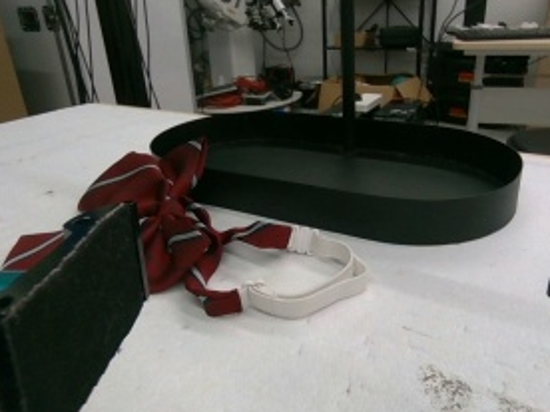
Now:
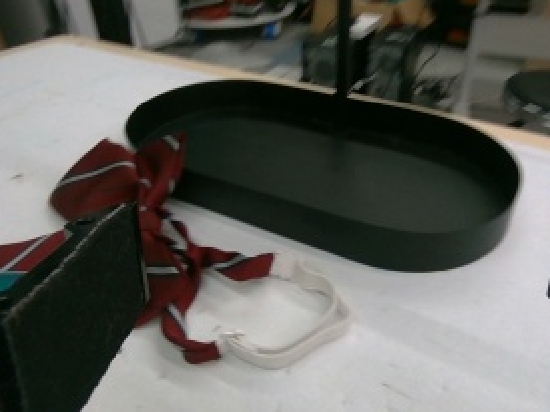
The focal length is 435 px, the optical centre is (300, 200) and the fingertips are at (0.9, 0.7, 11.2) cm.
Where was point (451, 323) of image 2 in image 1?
[467, 281]
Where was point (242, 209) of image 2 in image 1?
[259, 205]
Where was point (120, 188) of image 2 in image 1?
[146, 185]
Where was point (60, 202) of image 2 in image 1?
[89, 202]
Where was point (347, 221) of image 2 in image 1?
[360, 196]
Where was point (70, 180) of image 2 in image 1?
[100, 184]
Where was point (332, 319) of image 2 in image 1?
[350, 273]
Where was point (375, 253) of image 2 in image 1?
[388, 231]
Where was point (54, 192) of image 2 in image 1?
[84, 195]
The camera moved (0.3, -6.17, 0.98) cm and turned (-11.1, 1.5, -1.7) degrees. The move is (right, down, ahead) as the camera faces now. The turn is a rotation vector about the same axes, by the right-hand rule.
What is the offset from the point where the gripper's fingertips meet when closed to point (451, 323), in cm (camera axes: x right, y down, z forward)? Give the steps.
In image 1: (467, 281)
Lens distortion: small
With the camera's turn undone = (467, 281) rotated by (11.1, -1.5, 1.7) degrees = (450, 200)
Shift in y = 200 − 323 = -123 px
Pixels from centre = 200 − 200 = 0 px
Depth = (focal length × move down − pixels from centre × move ahead) / shift = (435 × (-6.17) − 0 × 0.98) / (-123) = (-2683.95 − 0) / (-123) = -2683.95 / (-123) = 21.8 cm
Right of the camera = (x − centre x) × depth / focal length = (451 − 300) × 21.8 / 435 = 7.6 cm
Down from the camera = (y − centre y) × depth / focal length = (323 − 200) × 21.8 / 435 = 6.2 cm
From the fingertips = (right, down, depth) − fingertips = (7.6, 6.2, 21.8) − (0.9, 0.7, 11.2) = (6.7, 5.5, 10.6) cm
Between the fingers? no
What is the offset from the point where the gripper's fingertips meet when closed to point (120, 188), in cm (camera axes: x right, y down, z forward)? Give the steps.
In image 1: (146, 185)
Lens distortion: small
With the camera's turn undone = (146, 185) rotated by (11.1, -1.5, 1.7) degrees = (130, 93)
Shift in y = 93 − 188 = -95 px
Pixels from centre = 93 − 200 = -107 px
Depth = (focal length × move down − pixels from centre × move ahead) / shift = (435 × (-6.17) − (-107) × 0.98) / (-95) = (-2683.95 − (-104.86)) / (-95) = -2579.09 / (-95) = 27.1 cm
Right of the camera = (x − centre x) × depth / focal length = (120 − 300) × 27.1 / 435 = -11.2 cm
Down from the camera = (y − centre y) × depth / focal length = (188 − 200) × 27.1 / 435 = -0.7 cm
From the fingertips = (right, down, depth) − fingertips = (-11.2, -0.7, 27.1) − (0.9, 0.7, 11.2) = (-12.1, -1.4, 15.9) cm
Between the fingers? no
